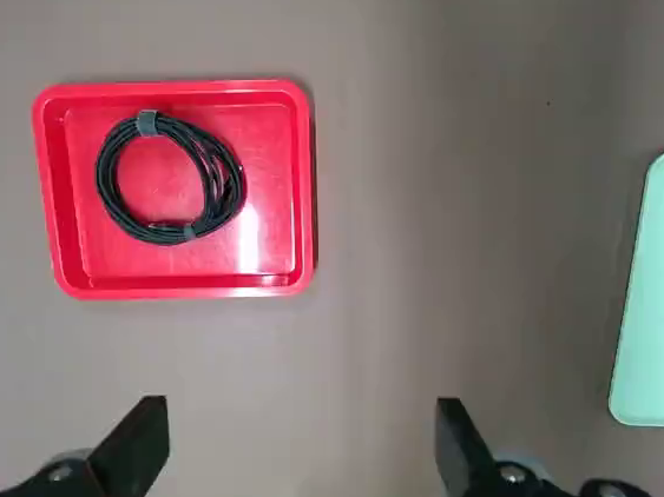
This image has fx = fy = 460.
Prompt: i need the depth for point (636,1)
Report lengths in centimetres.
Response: Approx. 54.6cm

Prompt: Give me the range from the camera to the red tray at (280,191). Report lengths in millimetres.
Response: Approx. 580mm

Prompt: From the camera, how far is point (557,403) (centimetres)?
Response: Approx. 63.6cm

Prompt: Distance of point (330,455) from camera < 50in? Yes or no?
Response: Yes

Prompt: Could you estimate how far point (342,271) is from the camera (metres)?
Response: Approx. 0.601m

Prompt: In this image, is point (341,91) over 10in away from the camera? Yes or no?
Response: Yes

